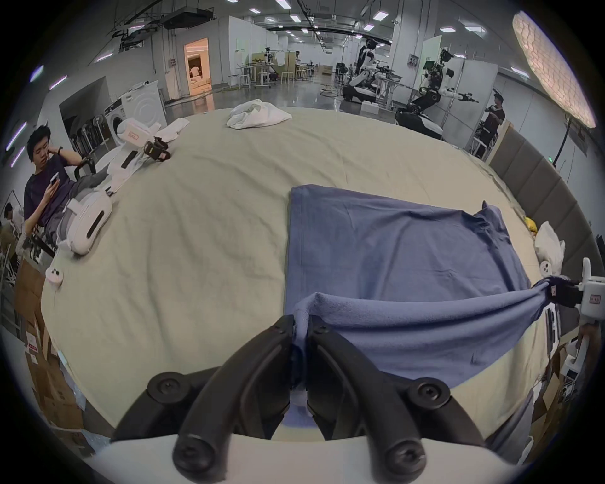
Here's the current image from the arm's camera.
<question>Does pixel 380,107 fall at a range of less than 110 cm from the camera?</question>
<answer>no</answer>
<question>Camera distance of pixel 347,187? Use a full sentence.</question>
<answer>Seen from the camera, pixel 347,187 lies at a depth of 32.7 cm.</answer>
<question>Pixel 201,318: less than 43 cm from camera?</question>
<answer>yes</answer>
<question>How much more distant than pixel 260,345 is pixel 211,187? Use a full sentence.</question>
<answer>The distance from the camera to pixel 211,187 minus the distance to pixel 260,345 comes out to 24.0 cm.</answer>
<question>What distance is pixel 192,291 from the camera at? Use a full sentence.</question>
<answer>From where the picture was taken, pixel 192,291 is about 19.7 cm away.</answer>
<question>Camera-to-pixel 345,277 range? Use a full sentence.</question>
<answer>The distance from the camera to pixel 345,277 is 22.0 cm.</answer>
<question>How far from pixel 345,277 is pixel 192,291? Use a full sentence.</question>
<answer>The estimated distance from pixel 345,277 to pixel 192,291 is 20.0 cm.</answer>
